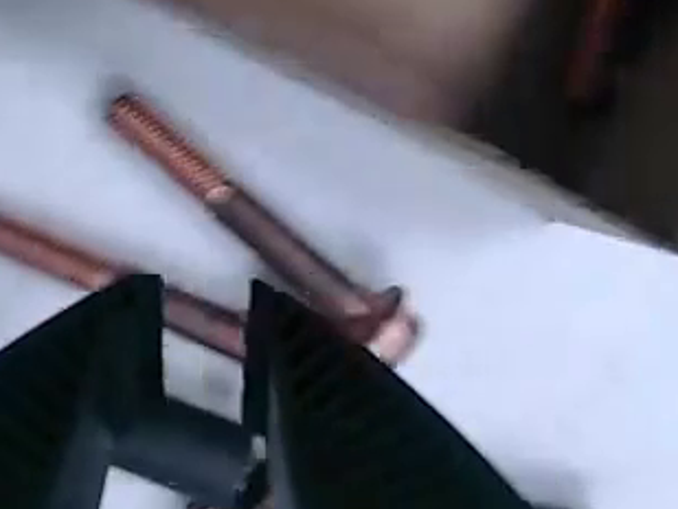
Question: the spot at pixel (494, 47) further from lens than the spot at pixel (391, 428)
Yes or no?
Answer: yes

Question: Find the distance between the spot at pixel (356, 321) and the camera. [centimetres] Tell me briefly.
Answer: The camera is 18.9 centimeters from the spot at pixel (356, 321).

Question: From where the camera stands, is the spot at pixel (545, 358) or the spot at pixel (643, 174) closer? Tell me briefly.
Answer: It looks like the spot at pixel (643, 174) is nearer.

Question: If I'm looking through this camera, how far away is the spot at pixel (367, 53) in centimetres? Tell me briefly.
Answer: About 19.6 centimeters from the camera.

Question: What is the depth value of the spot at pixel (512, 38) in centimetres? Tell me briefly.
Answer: The spot at pixel (512, 38) sits about 19.9 centimeters away.

